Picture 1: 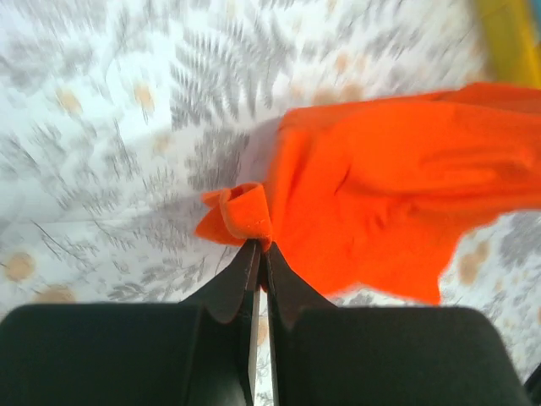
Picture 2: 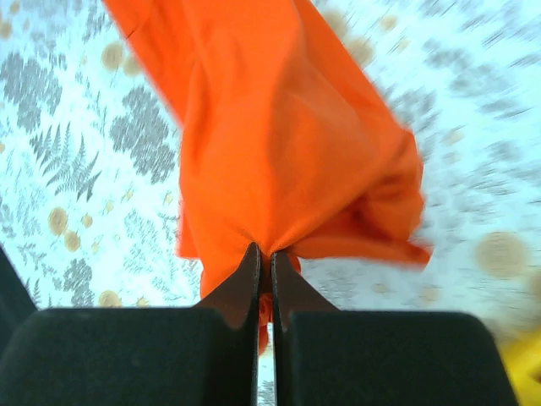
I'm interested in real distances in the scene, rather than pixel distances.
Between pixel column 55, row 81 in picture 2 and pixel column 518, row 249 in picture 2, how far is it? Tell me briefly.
Best guess: 59.5 cm.
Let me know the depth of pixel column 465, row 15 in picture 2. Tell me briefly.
Around 29.2 cm.
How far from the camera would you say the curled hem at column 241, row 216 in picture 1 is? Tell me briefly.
That's 14.1 cm.
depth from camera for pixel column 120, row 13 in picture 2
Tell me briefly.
I'd say 31.6 cm.
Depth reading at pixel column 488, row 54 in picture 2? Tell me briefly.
Its depth is about 28.4 cm.
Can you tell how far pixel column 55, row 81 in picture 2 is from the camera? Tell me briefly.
Roughly 47.6 cm from the viewpoint.
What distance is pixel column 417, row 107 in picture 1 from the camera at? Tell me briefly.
Around 26.0 cm.
